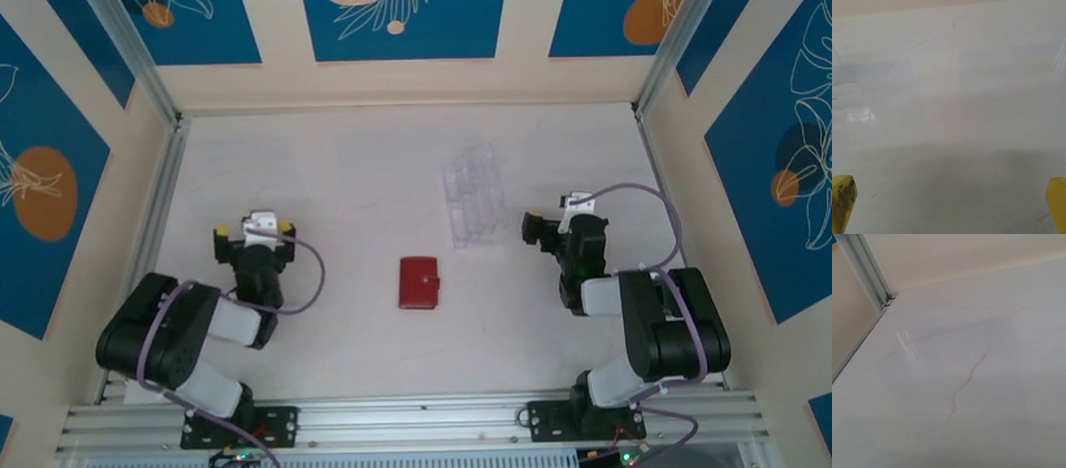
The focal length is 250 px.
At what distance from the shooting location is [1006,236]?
0.438m

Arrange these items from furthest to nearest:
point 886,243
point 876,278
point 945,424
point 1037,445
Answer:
point 876,278, point 886,243, point 945,424, point 1037,445

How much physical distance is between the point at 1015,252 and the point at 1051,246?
60 mm

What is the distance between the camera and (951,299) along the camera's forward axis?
42.3 centimetres

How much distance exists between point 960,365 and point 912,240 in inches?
12.45

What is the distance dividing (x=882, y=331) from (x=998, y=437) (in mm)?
278

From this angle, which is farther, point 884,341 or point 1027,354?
point 884,341

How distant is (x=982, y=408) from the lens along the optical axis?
22.8 cm

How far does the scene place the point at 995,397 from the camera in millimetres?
233

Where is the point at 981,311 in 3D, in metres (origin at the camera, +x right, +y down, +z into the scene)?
(0.048, -0.059, 0.363)

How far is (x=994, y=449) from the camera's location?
0.194m

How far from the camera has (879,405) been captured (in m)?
0.272

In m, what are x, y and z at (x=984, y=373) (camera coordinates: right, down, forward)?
(0.037, 0.024, 0.262)

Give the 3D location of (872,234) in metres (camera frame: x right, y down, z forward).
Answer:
(-0.155, -0.236, 0.487)

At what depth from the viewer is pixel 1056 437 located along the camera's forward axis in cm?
18.7

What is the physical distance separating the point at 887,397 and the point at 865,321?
0.285 metres

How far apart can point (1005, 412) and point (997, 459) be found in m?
0.044

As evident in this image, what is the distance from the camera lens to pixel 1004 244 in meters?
0.447

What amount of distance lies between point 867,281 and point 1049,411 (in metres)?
0.453

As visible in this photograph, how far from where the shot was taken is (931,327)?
0.369 meters

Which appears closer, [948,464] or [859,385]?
[948,464]

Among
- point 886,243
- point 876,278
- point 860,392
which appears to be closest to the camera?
point 860,392

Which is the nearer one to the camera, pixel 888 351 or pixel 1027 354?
pixel 1027 354
